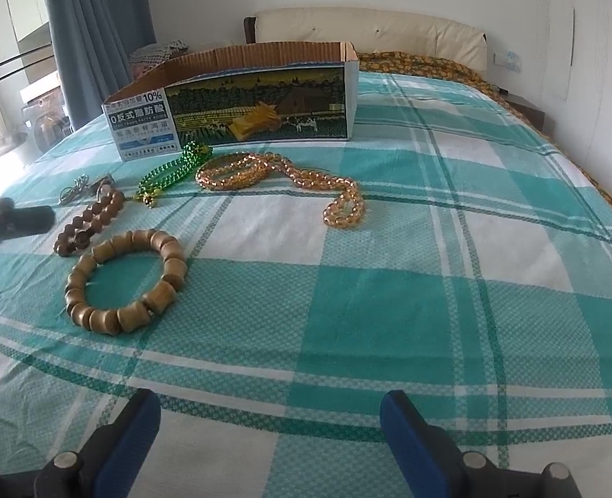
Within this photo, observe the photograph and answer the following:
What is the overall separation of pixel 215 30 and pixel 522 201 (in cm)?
267.9

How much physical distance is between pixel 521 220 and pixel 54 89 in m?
2.877

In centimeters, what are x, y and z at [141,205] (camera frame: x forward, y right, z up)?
(26.2, -14.2, 4.3)

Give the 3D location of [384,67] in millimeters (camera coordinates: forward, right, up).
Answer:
(1866, 528, 1193)

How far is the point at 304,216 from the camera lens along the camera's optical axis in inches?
9.06

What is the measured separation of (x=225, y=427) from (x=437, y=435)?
8.4 centimetres

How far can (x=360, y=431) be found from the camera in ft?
0.377

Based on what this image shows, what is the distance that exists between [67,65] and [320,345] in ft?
6.668

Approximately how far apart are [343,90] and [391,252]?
0.193 m

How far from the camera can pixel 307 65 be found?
11.20 inches

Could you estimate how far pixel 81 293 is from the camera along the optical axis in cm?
16.7

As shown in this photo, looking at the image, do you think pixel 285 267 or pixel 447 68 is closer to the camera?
pixel 285 267

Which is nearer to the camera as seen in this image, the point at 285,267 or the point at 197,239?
the point at 285,267

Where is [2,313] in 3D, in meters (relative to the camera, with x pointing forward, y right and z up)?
(0.168, -0.230, -0.038)

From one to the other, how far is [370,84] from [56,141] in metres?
2.449

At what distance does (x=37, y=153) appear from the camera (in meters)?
2.008

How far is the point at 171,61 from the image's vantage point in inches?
17.33

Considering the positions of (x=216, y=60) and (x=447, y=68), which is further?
(x=447, y=68)

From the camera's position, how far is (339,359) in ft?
0.464

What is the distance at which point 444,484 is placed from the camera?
57 millimetres

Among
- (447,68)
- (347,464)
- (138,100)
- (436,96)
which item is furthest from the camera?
(447,68)

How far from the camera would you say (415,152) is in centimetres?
31.2

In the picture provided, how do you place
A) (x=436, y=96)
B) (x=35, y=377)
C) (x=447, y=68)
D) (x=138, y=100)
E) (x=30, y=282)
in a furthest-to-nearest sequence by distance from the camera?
1. (x=447, y=68)
2. (x=436, y=96)
3. (x=138, y=100)
4. (x=30, y=282)
5. (x=35, y=377)
